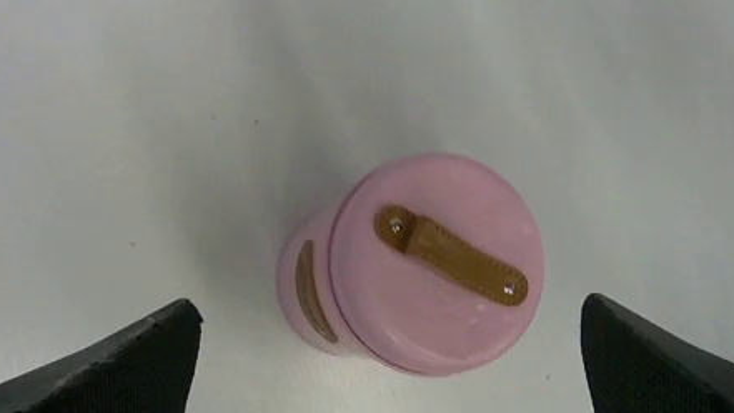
Camera view: the pink lid at (423, 322) left or right of the gripper?
Answer:
right
How much farther forward along the gripper's pointing direction is the pink lid at (423, 322) than the fingertips in cm? Round it. Digits only.
Answer:
8
